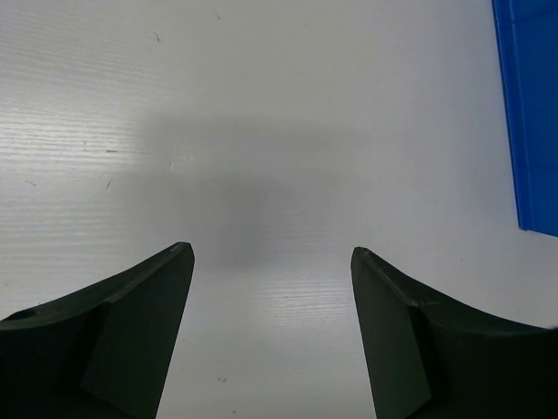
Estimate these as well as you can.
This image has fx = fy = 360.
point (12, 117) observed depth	26 cm
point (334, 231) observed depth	36 cm
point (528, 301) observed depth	48 cm
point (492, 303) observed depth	46 cm
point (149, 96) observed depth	29 cm
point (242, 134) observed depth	31 cm
